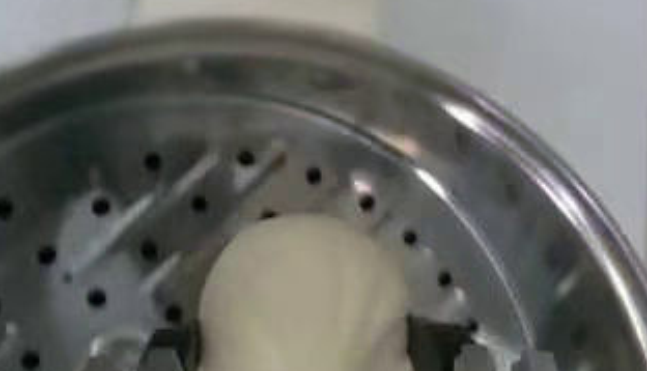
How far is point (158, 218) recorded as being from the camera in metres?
0.25

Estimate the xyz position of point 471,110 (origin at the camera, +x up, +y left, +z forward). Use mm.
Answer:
(22, -44, 209)

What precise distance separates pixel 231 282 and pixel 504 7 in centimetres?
33.2

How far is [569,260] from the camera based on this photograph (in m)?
0.24

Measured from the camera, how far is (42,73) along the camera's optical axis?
0.617 ft

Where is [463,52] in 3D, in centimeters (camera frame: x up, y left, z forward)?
(8.8, -9.2, 46.1)

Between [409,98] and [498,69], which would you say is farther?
[498,69]

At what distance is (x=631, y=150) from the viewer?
498mm

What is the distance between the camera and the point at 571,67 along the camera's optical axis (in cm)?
48.8

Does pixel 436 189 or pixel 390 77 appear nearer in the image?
pixel 390 77

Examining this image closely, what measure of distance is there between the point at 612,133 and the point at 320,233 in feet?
1.11

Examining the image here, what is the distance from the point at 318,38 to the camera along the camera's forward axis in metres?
0.20

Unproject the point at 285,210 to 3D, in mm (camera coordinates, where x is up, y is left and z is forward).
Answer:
(-9, 15, 259)

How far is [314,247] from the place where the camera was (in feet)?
0.75

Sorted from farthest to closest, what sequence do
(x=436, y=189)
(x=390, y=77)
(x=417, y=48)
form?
(x=417, y=48), (x=436, y=189), (x=390, y=77)

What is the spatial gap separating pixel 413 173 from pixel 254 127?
6.1 cm

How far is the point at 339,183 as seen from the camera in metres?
0.26

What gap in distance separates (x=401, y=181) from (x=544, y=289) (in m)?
0.07

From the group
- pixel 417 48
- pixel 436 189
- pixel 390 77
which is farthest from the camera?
pixel 417 48

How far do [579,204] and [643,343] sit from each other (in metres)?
0.06

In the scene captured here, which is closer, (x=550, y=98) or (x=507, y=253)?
(x=507, y=253)

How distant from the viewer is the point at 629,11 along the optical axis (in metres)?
0.51

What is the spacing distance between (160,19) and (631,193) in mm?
403
